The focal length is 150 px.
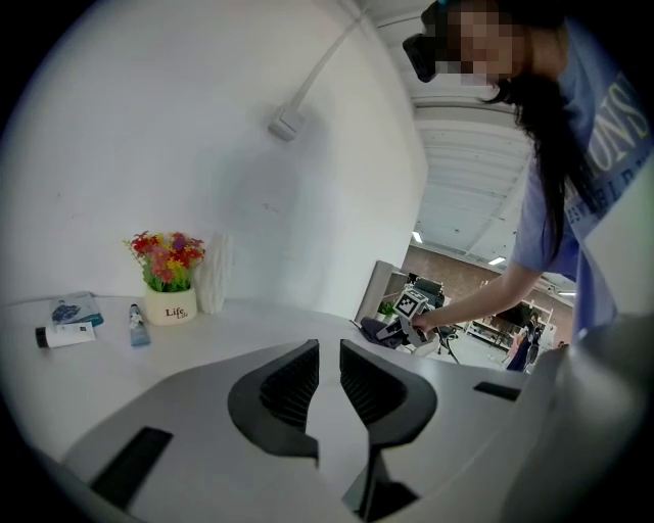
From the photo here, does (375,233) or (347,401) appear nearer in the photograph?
(347,401)

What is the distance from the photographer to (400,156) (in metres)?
1.012

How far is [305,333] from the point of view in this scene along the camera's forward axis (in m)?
0.432

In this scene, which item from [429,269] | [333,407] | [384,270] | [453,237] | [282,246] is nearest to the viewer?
[333,407]

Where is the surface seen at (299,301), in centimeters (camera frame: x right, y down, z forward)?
(-13.3, 17.5, 69.5)

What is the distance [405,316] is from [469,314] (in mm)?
179

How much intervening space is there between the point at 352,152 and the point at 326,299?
77.0 cm

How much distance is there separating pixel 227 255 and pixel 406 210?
160.4cm

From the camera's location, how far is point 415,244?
508.1 centimetres

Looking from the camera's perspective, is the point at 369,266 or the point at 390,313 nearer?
the point at 369,266

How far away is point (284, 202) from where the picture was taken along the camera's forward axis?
1.593 ft

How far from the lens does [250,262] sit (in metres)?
0.463

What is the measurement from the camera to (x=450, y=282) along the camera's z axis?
4475 mm

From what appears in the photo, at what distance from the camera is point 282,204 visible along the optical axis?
483mm

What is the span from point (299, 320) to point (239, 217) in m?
0.375

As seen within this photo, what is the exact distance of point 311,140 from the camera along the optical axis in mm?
467

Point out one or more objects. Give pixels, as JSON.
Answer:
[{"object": "table", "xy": [92, 368]}]

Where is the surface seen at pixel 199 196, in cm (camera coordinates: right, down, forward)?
(-31.9, -16.8, 29.9)
